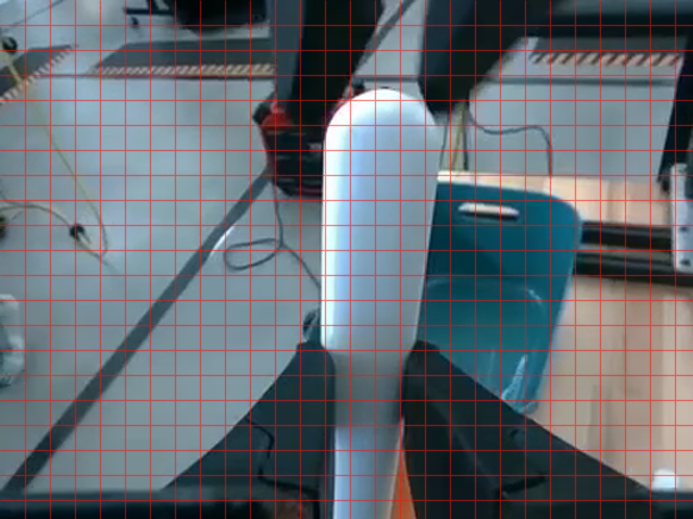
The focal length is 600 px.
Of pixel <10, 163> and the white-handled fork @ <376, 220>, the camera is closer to the white-handled fork @ <376, 220>.
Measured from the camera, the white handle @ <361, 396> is ten centimetres away.
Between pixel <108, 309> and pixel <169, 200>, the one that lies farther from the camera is pixel <169, 200>.
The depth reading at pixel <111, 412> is one hundred sixty-nine centimetres.
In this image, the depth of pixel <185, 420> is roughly one hundred sixty-four centimetres.
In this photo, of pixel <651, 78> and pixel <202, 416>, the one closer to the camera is pixel <202, 416>.
